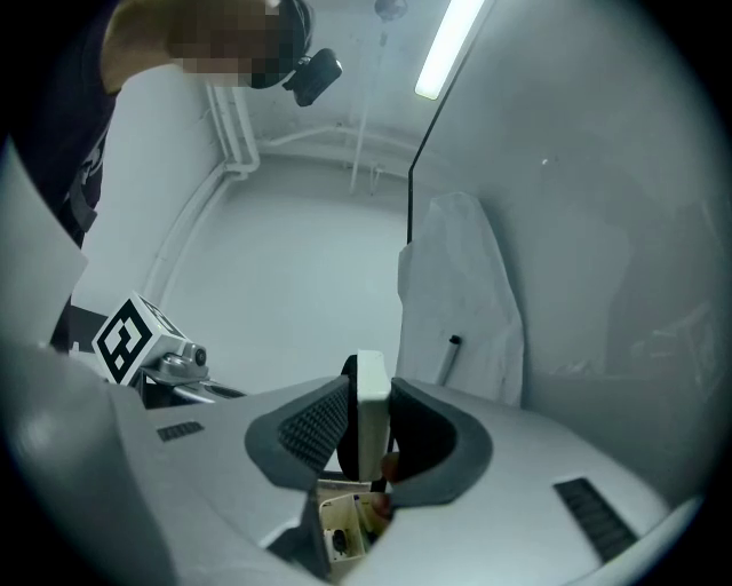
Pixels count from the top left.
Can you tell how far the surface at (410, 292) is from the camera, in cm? 27.3cm or so.
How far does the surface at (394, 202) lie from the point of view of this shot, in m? Depth: 2.052m.
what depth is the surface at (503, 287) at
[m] It's roughly 0.102m from the lens.
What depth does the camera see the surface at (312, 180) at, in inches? Roughly 75.5in from the viewpoint.
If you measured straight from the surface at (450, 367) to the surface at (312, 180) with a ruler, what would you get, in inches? The distance is about 95.8in.
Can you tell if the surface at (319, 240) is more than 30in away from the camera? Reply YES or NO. YES
